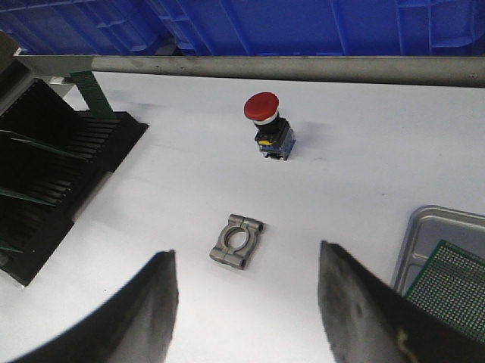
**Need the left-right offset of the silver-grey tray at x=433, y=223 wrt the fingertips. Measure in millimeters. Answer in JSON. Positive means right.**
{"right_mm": 164}

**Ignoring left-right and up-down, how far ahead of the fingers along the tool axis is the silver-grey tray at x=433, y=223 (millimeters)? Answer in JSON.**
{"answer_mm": 194}

